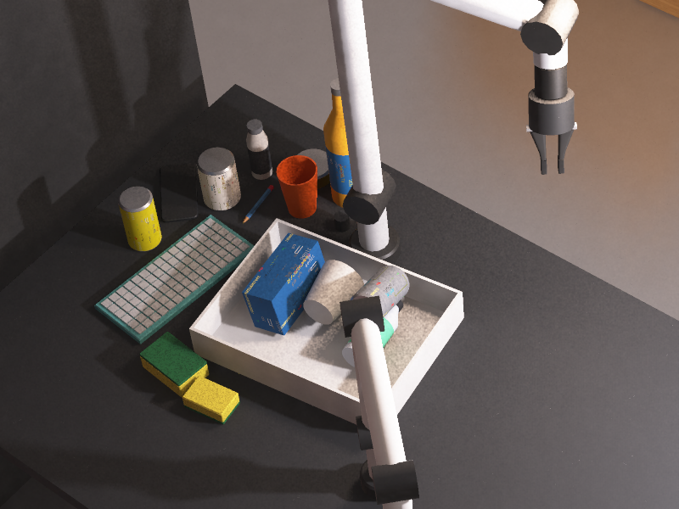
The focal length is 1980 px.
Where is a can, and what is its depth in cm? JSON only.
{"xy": [218, 178], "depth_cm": 380.3}
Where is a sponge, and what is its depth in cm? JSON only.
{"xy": [210, 399], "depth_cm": 353.9}
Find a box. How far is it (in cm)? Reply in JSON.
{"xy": [283, 283], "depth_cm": 360.4}
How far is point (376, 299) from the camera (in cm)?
312.3
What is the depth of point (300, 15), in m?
5.283
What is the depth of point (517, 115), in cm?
497.4
